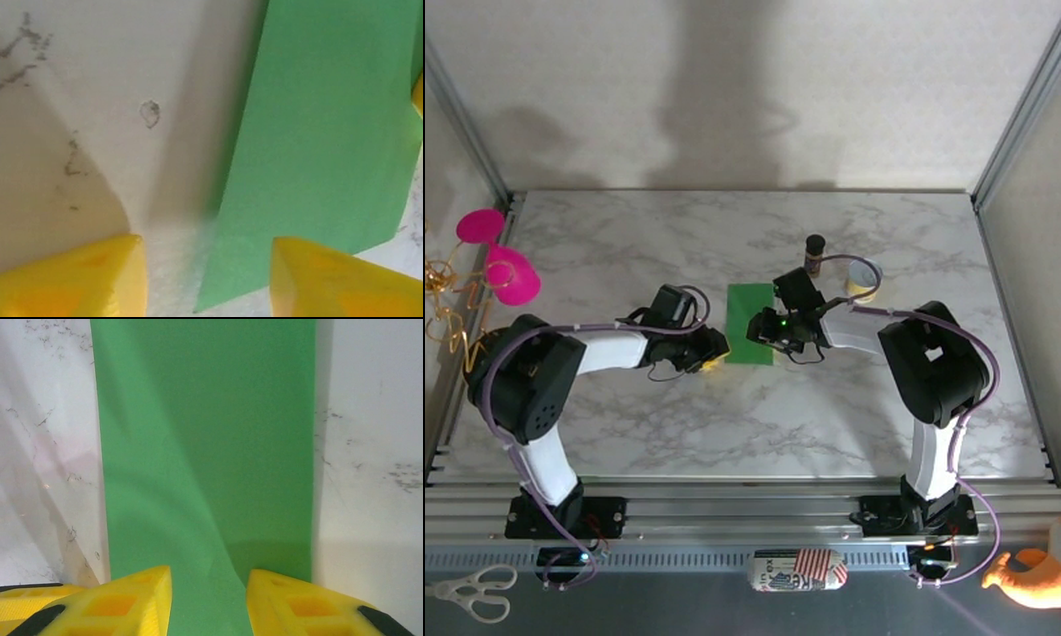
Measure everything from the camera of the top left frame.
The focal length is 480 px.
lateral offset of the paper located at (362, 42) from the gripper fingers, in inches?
1.5in right
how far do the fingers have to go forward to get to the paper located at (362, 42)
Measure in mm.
About 42mm
